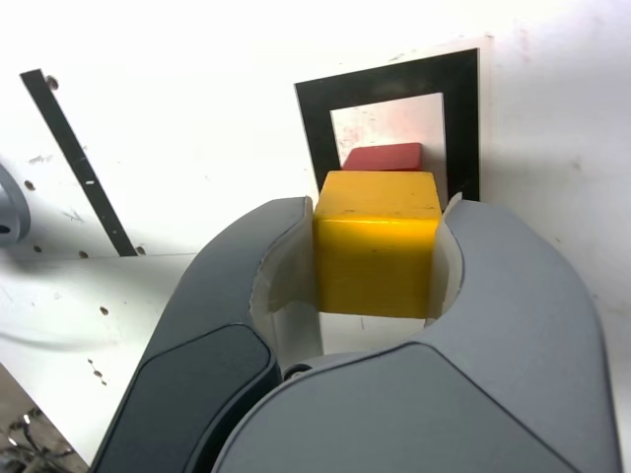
Out of the spot at pixel x=85, y=428 and the spot at pixel x=575, y=66, which is closer in? Answer: spot at pixel x=575, y=66
The spot at pixel x=85, y=428 from the spot at pixel x=239, y=203, distance, in centimeters? Round it. Leave out the unit. Answer: 47
I'm trying to figure out how much farther back the spot at pixel x=414, y=56 is than the spot at pixel x=127, y=444. Any idea, in centimeters? Round it. Leave out the unit. Answer: 14
Need depth of the spot at pixel x=118, y=194 from the camera. Report lengths in centimeters. Round it. Leave out the unit. Answer: 29
The spot at pixel x=239, y=203 — depth, in centimeters? Round it. Leave out the unit. Answer: 27
